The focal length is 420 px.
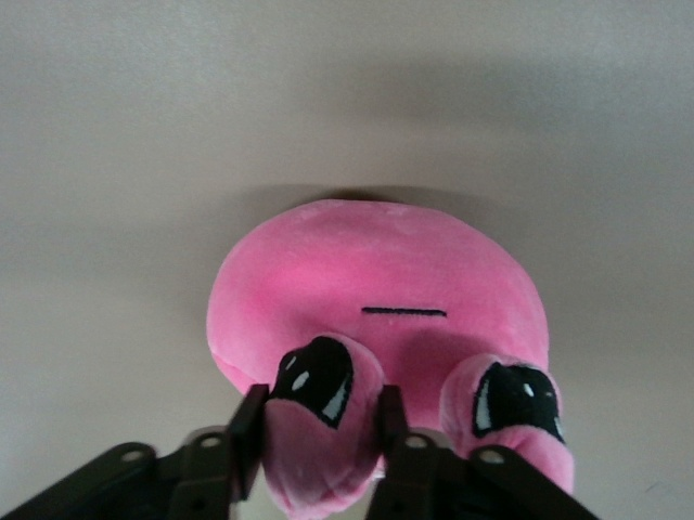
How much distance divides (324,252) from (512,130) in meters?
0.16

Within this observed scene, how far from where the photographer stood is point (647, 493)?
1.414 feet

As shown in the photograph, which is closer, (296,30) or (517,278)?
(517,278)

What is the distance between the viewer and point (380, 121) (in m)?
0.26

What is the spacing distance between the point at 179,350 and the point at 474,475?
28.1 cm

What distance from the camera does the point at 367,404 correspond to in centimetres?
13.8

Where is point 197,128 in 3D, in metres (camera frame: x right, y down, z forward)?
(-0.094, -0.084, 0.258)

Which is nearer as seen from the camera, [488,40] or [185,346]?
[488,40]

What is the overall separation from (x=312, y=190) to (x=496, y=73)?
133 millimetres

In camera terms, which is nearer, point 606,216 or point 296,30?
point 296,30

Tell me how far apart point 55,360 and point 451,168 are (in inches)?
13.20

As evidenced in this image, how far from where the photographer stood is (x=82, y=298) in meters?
0.31

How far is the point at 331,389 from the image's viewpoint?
0.14 m

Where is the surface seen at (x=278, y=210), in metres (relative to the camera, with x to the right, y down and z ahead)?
(-0.049, -0.036, 0.283)

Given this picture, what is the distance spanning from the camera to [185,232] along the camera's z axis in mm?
287

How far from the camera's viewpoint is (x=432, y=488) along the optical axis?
9.4cm

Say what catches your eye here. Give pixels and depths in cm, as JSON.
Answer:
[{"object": "pink toy", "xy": [369, 272], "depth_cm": 18.0}]

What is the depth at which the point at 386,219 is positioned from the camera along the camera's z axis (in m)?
0.21
